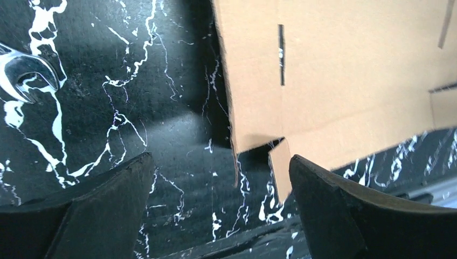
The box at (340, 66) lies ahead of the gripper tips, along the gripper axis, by 14.7 centimetres.
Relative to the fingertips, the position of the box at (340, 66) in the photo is higher.
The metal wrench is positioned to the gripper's left.
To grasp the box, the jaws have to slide right.
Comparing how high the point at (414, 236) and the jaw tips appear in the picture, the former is lower.
